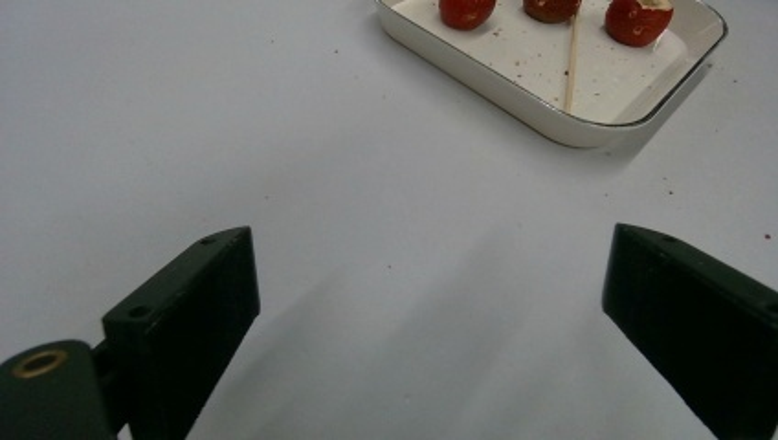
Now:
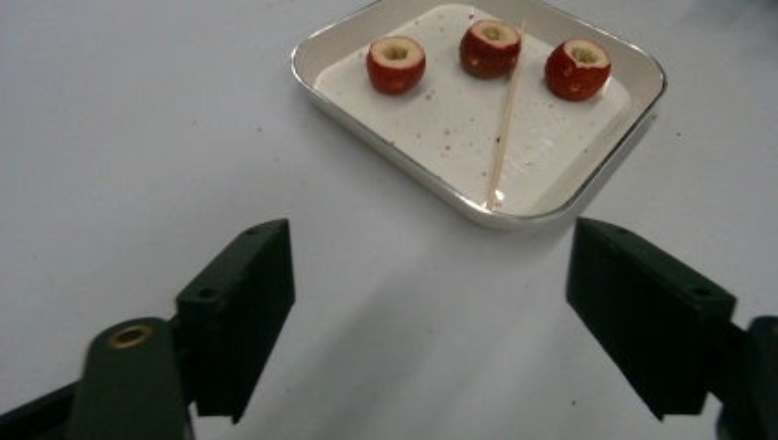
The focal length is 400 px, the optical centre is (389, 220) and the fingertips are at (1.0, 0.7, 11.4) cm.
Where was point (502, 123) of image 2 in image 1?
[568, 59]
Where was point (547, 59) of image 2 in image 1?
[609, 5]
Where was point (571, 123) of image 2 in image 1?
[633, 64]
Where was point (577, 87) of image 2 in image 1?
[639, 29]
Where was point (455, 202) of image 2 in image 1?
[533, 111]
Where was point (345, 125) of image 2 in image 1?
[420, 51]
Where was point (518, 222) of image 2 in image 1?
[596, 128]
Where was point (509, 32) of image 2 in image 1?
out of view
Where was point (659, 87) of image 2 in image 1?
[720, 31]
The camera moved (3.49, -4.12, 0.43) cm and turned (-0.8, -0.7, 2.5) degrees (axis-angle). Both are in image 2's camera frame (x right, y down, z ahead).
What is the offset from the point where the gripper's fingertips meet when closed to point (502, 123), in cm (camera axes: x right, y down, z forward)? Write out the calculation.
Same point in image 1: (568, 59)
Lens distortion: small
Corrected for the turn = (568, 59) rotated by (0.8, 0.7, -2.5) degrees = (568, 44)
Parallax in y = 44 - 123 = -79 px
Pixels from centre = 44 - 220 = -176 px
Depth = (focal length × move down - pixels from centre × move ahead) / parallax = (400 × (-4.12) - (-176) × 0.43) / (-79) = (-1648 - (-75.68)) / (-79) = -1572.32 / (-79) = 19.9 cm
Right of the camera = (x - centre x) × depth / focal length = (502 - 389) × 19.9 / 400 = 5.6 cm
Down from the camera = (y - centre y) × depth / focal length = (123 - 220) × 19.9 / 400 = -4.8 cm
Offset = (right, down, depth) - fingertips = (5.6, -4.8, 19.9) - (1.0, 0.7, 11.4) = (4.6, -5.5, 8.5) cm
If I closed now, would that point be between the fingertips? no
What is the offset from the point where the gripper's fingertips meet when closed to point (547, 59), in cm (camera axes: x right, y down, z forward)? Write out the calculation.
Same point in image 1: (609, 5)
Lens distortion: small
Corrected for the turn = (609, 5) rotated by (0.8, 0.7, -2.5) degrees = (607, -13)
Parallax in y = -13 - 59 = -72 px
Pixels from centre = -13 - 220 = -233 px
Depth = (focal length × move down - pixels from centre × move ahead) / parallax = (400 × (-4.12) - (-233) × 0.43) / (-72) = (-1648 - (-100.19)) / (-72) = -1547.81 / (-72) = 21.5 cm
Right of the camera = (x - centre x) × depth / focal length = (547 - 389) × 21.5 / 400 = 8.5 cm
Down from the camera = (y - centre y) × depth / focal length = (59 - 220) × 21.5 / 400 = -8.7 cm
Offset = (right, down, depth) - fingertips = (8.5, -8.7, 21.5) - (1.0, 0.7, 11.4) = (7.5, -9.4, 10.1) cm
If I closed now, would that point be between the fingertips? no
